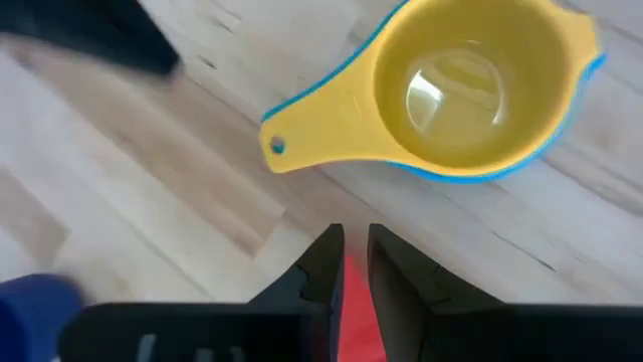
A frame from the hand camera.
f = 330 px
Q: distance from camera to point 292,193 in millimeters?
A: 214 millimetres
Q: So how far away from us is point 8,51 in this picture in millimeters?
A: 274 millimetres
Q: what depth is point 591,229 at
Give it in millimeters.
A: 172 millimetres
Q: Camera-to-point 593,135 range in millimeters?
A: 169 millimetres
